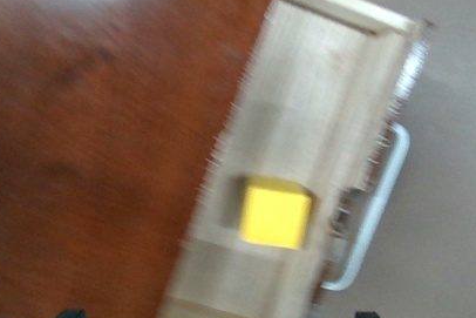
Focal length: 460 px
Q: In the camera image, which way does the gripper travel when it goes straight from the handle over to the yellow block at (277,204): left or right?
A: Left
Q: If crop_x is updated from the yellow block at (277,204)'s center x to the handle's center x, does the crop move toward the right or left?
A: Right
